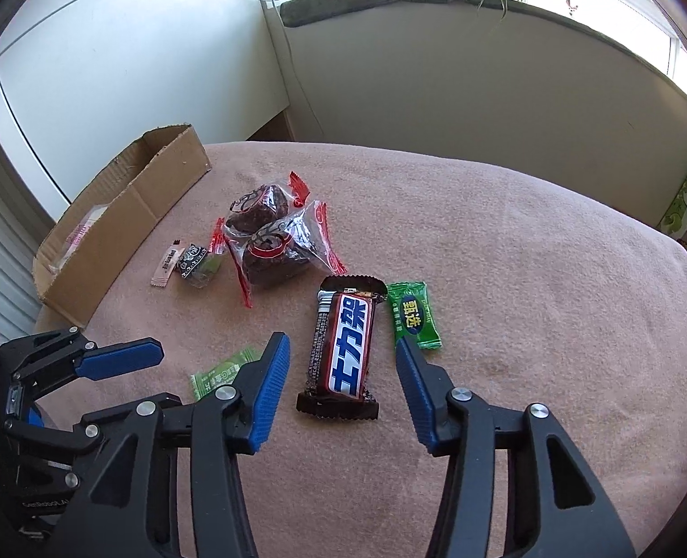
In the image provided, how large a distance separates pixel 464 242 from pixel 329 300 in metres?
0.099

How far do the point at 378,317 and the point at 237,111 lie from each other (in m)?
0.621

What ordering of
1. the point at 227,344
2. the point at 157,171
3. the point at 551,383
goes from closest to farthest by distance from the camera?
the point at 551,383
the point at 227,344
the point at 157,171

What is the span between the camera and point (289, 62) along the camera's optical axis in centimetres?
54.4

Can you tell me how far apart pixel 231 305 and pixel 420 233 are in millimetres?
139

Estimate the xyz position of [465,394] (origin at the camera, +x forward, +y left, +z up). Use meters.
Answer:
(0.075, -0.038, -0.036)

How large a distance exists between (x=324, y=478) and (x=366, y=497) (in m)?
0.023

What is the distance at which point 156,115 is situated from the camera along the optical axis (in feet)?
1.163

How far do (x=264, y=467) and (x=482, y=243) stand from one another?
19.0 centimetres

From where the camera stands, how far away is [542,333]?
129 mm

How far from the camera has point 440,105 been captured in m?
0.502

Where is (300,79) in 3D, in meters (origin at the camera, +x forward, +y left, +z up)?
(0.577, 0.111, 0.519)

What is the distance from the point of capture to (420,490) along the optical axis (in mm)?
99

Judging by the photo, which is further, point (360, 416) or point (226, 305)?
point (226, 305)

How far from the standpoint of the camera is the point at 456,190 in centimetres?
20.2

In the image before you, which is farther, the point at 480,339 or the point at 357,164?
the point at 357,164

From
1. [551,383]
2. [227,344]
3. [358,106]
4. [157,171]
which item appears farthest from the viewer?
[358,106]

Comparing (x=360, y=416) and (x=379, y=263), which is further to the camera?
(x=379, y=263)

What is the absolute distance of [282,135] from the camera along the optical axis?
0.758 metres

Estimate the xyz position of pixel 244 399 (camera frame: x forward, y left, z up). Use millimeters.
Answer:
(75, 30, -37)

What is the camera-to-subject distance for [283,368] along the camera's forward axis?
0.356 ft

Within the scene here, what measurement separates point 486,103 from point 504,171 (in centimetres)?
40.3

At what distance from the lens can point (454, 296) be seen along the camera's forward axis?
0.154 m
